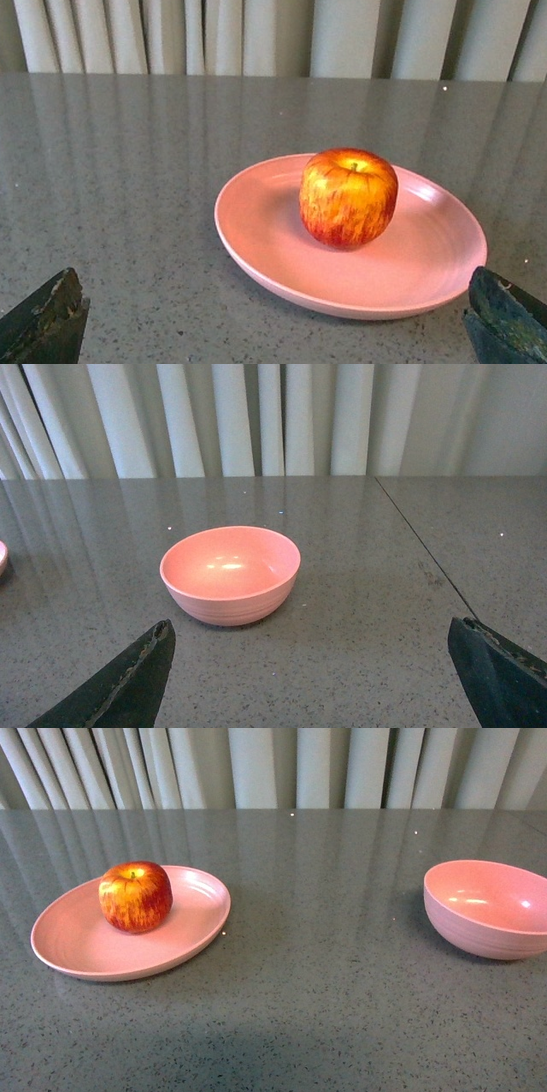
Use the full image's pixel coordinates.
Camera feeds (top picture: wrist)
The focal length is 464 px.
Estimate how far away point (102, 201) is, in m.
0.407
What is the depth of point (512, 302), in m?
0.084
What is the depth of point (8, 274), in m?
0.323
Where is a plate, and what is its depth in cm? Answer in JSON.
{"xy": [400, 281], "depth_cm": 31.5}
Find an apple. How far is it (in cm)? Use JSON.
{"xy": [348, 196], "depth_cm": 30.8}
